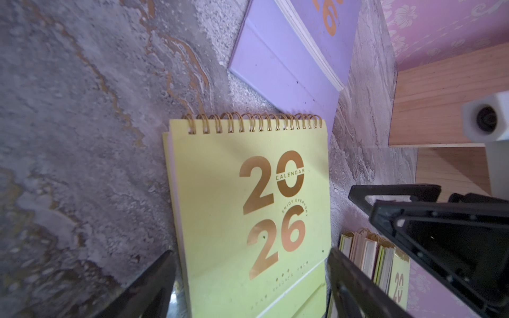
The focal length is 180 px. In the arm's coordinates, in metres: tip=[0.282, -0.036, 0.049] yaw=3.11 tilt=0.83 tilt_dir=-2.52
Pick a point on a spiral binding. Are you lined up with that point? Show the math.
Spiral binding: at (292, 127)
Going straight down, the gripper lands at: (228, 241)
Offset right in the picture ≈ 0.064 m
Offset up in the picture ≈ 0.073 m
Picture right, in the arm's axes = (cos(yaw), sin(yaw)) = (cos(3.11), sin(3.11)) = (-1.000, 0.032)
Picture up, in the arm's axes = (-sin(yaw), cos(yaw)) = (-0.032, -1.000)
Move = offset right × picture right + offset up × picture up = 0.064 × (-1.000, 0.032) + 0.073 × (-0.032, -1.000) = (-0.066, -0.071) m
Target = tip + move = (0.282, -0.036) + (-0.066, -0.071) = (0.216, -0.107) m
Length of the move = √((-0.066)² + (-0.071)²) = 0.097 m
Lined up (within 0.02 m)? 0.097 ≥ 0.02, so no
